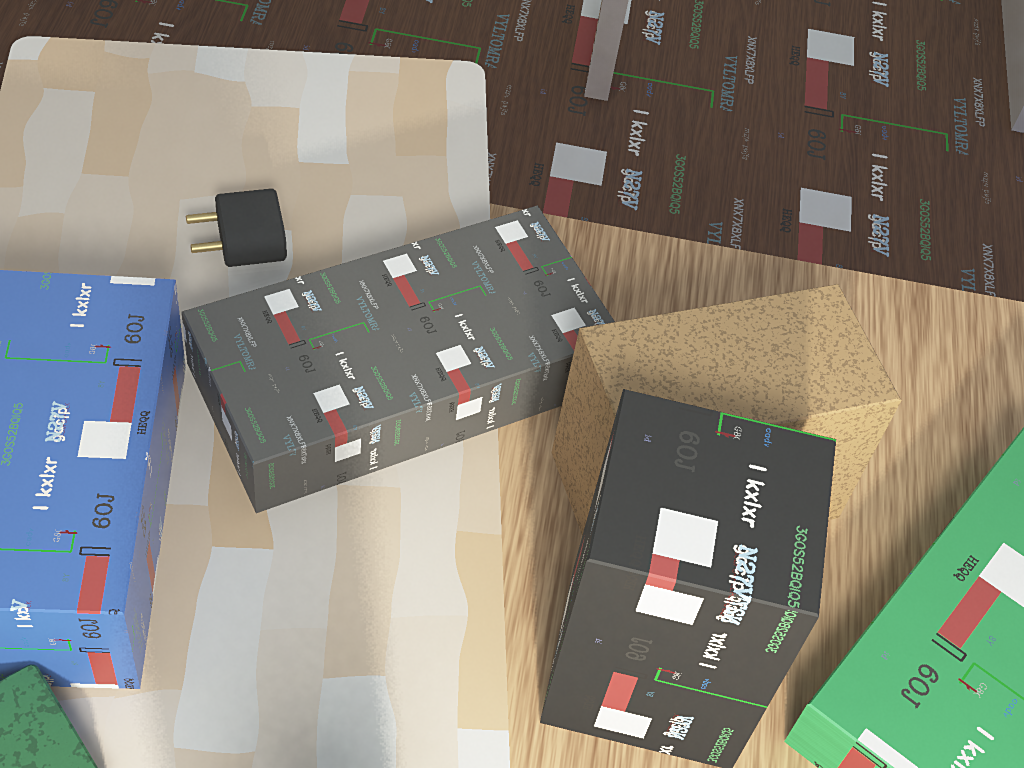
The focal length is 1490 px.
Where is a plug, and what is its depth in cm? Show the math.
Position in the image: (245, 228)
Endpoints: (231, 193), (240, 265)
Apparent span = √((240 - 231)² + (265 - 193)²) = 73 px
Real span ≈ 3.6 cm
Depth = focal length × real span / apparent span = 1490 × 3.6 / 73 = 73.5 cm
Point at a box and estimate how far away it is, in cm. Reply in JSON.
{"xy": [691, 579], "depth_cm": 49.1}
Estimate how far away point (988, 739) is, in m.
0.571
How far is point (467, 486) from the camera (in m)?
0.658
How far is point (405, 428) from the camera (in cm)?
64.0
